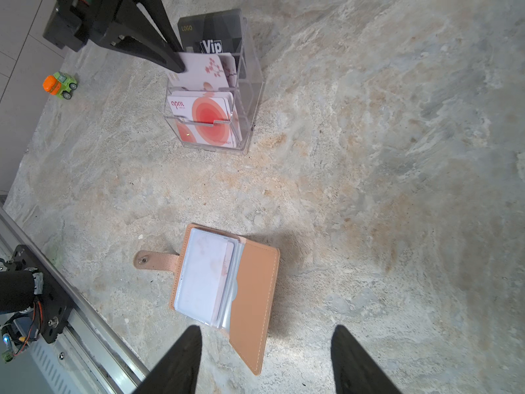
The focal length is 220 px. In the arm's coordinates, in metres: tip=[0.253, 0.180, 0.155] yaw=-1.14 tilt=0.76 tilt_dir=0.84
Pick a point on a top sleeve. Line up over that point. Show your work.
Top sleeve: pixel (202, 276)
Where the gripper would land: (315, 293)
Offset right in the image ≈ -0.132 m
Offset up in the image ≈ 0.014 m
Image right, in the arm's axes = (cos(yaw), sin(yaw)) = (cos(-1.14), sin(-1.14)) = (0.418, -0.909)
Image up, in the arm's axes = (-sin(yaw), cos(yaw)) = (0.909, 0.418)
Move = offset right * image right + offset up * image up = -0.132 * (0.418, -0.909) + 0.014 * (0.909, 0.418) = (-0.042, 0.126) m
Target = tip + move = (0.253, 0.180) + (-0.042, 0.126) = (0.211, 0.306) m
Distance to move = sqrt((-0.042)^2 + 0.126^2) = 0.133 m
Lined up to begin with (within 0.02 m)? 0.133 >= 0.02, so no
